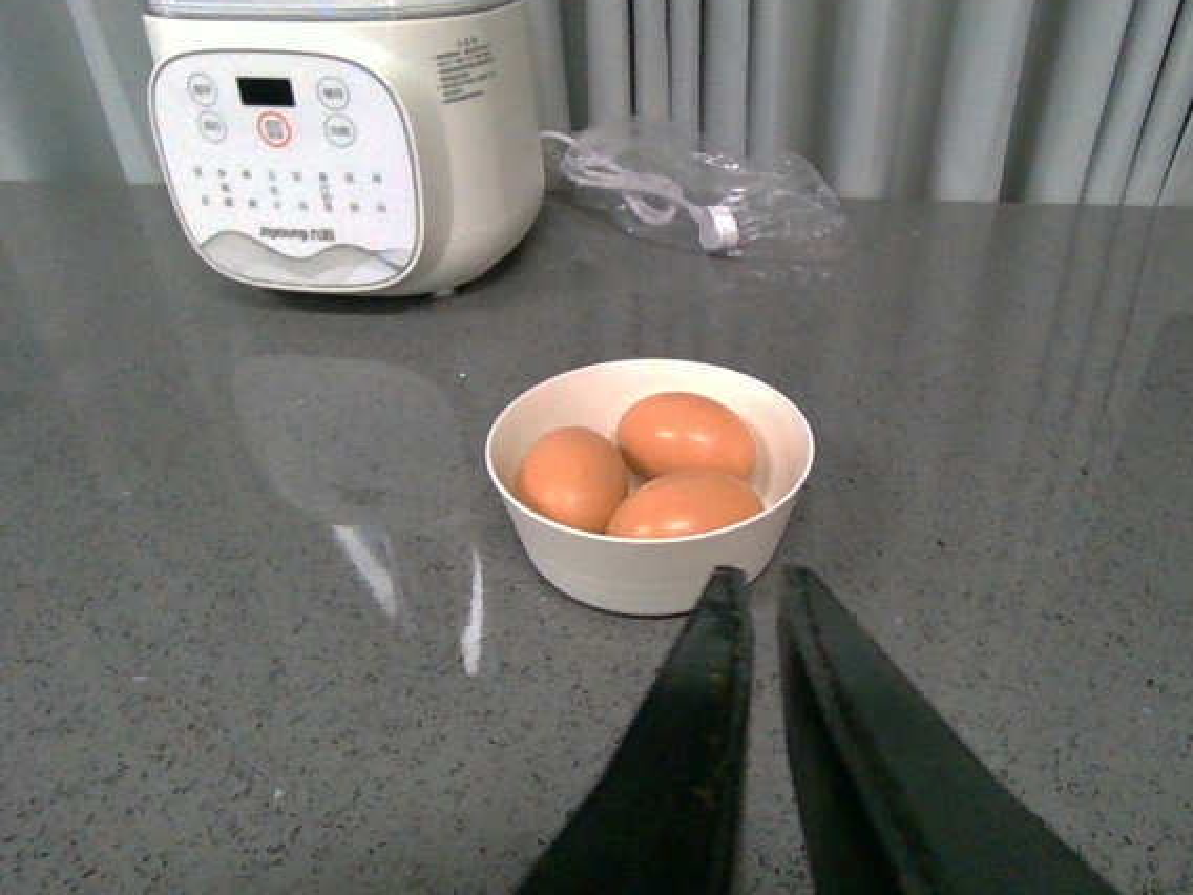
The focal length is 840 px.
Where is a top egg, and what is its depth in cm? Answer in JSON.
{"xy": [675, 431], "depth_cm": 32.7}
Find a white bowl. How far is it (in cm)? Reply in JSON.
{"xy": [614, 574], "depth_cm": 27.1}
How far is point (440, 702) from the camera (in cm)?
26.1
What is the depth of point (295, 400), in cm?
42.3
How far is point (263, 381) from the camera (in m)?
0.44
